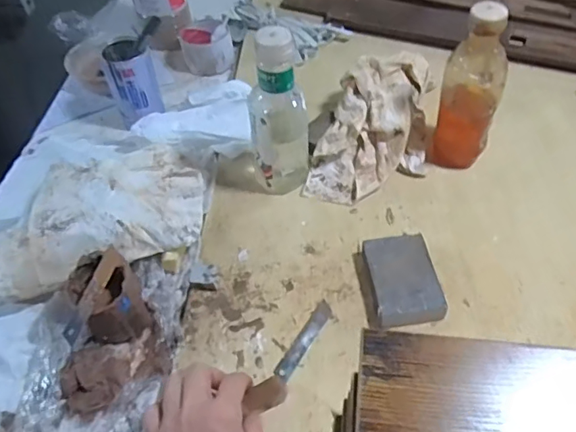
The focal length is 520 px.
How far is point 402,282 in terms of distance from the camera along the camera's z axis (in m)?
0.533

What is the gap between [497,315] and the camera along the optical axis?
1.764 feet

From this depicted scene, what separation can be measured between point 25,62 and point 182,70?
3.053 feet

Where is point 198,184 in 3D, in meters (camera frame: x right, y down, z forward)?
(-0.107, -0.038, 0.628)

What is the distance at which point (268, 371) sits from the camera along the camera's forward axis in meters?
0.506

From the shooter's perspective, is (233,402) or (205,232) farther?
(205,232)

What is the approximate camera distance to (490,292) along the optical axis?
1.817 feet

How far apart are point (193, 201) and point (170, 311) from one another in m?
0.138

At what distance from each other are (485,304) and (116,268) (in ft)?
1.255

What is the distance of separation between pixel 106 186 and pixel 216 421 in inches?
12.60

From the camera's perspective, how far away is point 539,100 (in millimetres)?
769

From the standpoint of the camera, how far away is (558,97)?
77.7 centimetres

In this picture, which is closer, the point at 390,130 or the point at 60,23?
the point at 390,130

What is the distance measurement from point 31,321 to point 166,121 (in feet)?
0.999

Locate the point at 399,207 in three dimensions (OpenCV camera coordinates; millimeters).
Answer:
(138, -11, 634)

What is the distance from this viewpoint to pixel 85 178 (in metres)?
0.618

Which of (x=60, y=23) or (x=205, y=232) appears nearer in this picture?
(x=205, y=232)

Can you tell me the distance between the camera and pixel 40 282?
557mm

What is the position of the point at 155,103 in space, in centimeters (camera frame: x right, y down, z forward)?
(-18.9, -16.0, 74.6)

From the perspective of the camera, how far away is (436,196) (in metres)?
0.641

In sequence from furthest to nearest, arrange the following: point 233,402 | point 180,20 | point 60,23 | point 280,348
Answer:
point 60,23 > point 180,20 > point 280,348 > point 233,402

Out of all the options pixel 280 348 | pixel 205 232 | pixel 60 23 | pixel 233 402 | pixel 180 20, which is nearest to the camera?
pixel 233 402

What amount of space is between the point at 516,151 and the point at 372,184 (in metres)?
0.212
